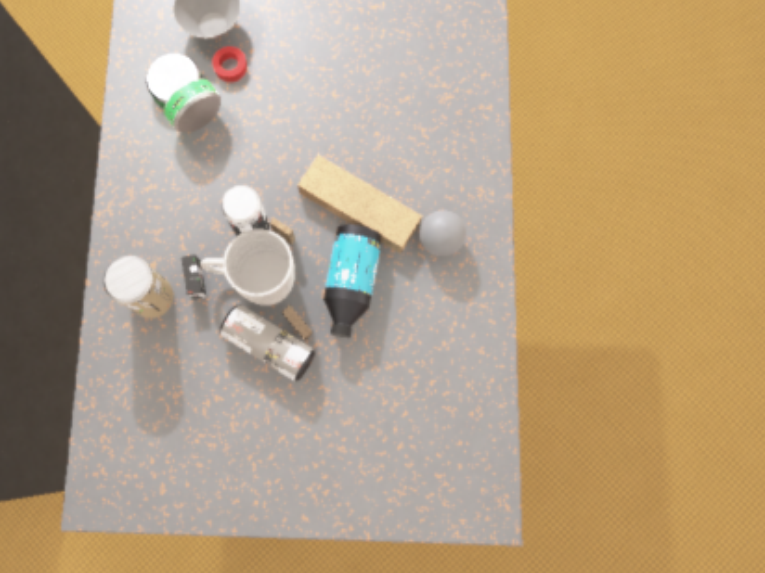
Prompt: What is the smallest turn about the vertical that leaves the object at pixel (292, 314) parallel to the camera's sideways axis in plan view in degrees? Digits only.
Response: 49

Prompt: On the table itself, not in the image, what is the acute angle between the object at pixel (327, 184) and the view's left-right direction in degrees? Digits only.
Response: 32

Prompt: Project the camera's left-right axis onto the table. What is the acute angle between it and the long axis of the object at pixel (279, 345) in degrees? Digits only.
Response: 31

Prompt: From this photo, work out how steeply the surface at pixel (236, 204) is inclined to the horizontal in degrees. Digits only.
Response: 1

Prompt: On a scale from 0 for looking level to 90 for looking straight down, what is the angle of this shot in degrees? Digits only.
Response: 77

